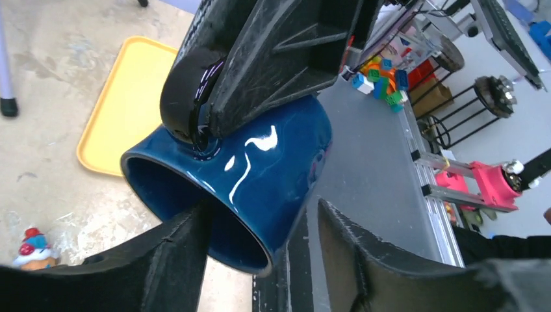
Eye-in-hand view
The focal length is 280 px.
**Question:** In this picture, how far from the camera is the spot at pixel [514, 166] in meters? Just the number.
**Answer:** 0.858

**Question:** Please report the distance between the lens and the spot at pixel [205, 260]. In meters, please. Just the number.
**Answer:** 0.127

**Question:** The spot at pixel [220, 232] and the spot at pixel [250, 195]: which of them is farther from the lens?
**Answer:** spot at pixel [220, 232]

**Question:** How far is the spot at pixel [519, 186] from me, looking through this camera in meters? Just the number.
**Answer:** 0.866

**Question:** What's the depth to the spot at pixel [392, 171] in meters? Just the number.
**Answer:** 0.764

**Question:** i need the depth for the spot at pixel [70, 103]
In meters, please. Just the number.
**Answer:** 0.445

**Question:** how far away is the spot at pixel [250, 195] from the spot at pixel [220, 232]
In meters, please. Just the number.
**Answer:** 0.054

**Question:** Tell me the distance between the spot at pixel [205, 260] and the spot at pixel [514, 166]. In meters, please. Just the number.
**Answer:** 1.058

